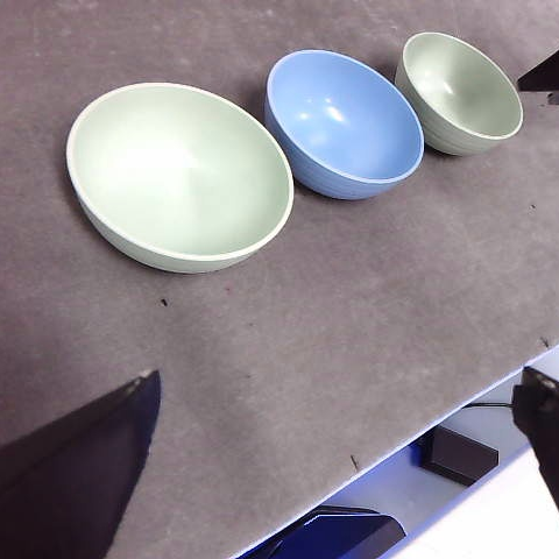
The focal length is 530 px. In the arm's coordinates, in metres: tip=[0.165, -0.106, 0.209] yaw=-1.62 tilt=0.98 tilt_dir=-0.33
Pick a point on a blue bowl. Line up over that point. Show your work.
Blue bowl: at (346, 128)
Where the gripper would land: (195, 530)
Offset right in the image ≈ 0.086 m
Offset up in the image ≈ 0.337 m
Image right, in the arm's axes = (cos(yaw), sin(yaw)) = (cos(-1.62), sin(-1.62)) = (-0.049, -0.999)
Image up, in the arm's axes = (-sin(yaw), cos(yaw)) = (0.999, -0.049)
Move = offset right × image right + offset up × image up = 0.086 × (-0.049, -0.999) + 0.337 × (0.999, -0.049) = (0.332, -0.102) m
Goal = tip + move = (0.165, -0.106) + (0.332, -0.102) = (0.497, -0.208) m
Distance to move = √(0.332² + (-0.102)²) = 0.347 m
Lined up already (within 0.02 m)? 0.347 ≥ 0.02, so no
